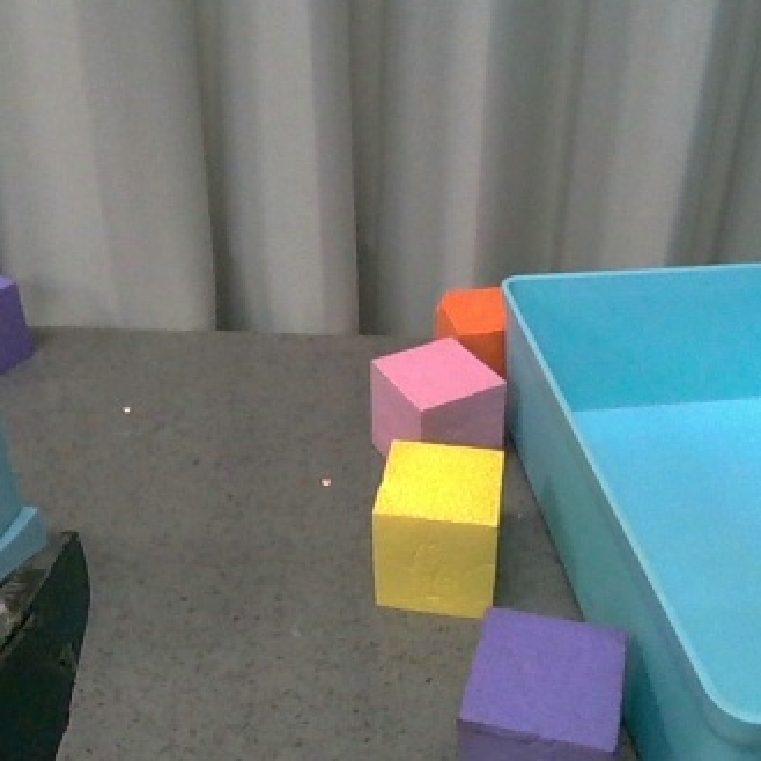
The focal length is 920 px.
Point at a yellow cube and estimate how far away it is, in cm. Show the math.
Position in the image: (440, 500)
Endpoints: (427, 612), (443, 444)
Apparent span = √((443 − 427)² + (612 − 444)²) = 169 px
Actual span ≈ 8.3 cm
Depth = focal length × actual span ÷ apparent span = 920 × 8.3 ÷ 169 = 45.2 cm
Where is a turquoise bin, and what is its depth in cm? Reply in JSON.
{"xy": [718, 422], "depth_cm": 60.1}
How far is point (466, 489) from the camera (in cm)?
44.0
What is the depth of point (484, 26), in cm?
60.9
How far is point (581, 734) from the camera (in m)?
0.33
